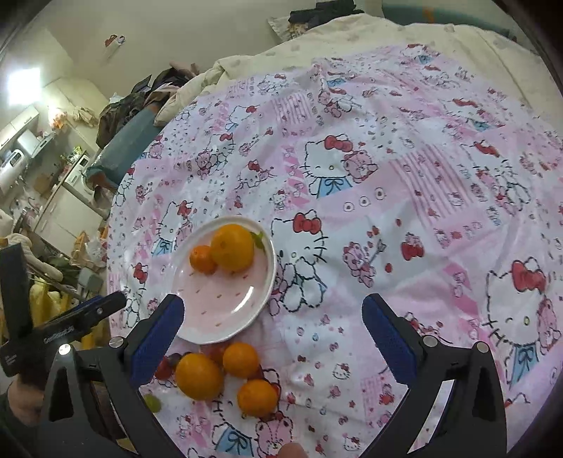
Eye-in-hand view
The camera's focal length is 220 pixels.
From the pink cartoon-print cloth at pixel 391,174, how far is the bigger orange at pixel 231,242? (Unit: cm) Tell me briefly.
About 22.6 cm, straight-line.

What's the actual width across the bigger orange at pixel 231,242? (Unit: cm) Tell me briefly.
Around 5.9 cm, I'd say.

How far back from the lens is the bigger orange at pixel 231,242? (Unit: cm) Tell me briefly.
Depth: 27.4 cm.

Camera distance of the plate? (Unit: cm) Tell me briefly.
Somewhere near 28.9 cm.

